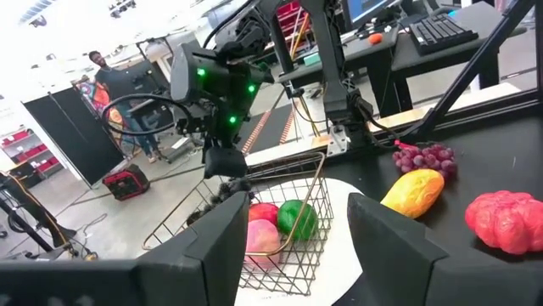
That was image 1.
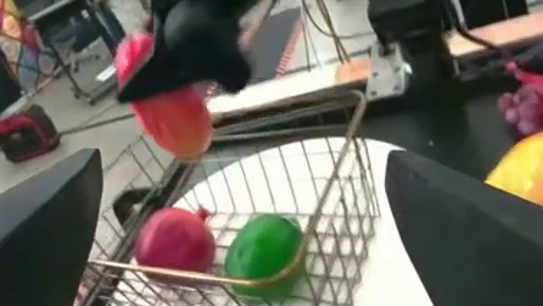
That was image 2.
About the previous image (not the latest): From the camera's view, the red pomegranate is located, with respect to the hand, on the right.
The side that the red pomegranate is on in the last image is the left.
